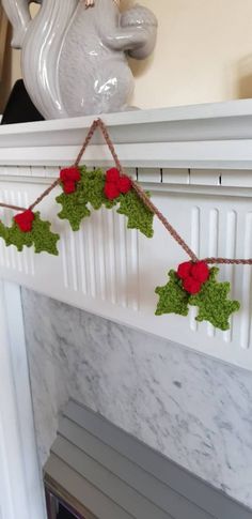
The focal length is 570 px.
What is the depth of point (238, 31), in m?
0.948
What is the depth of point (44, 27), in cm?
102.6
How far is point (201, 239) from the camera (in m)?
0.877
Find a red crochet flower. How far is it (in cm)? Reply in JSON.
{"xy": [193, 275], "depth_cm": 75.6}
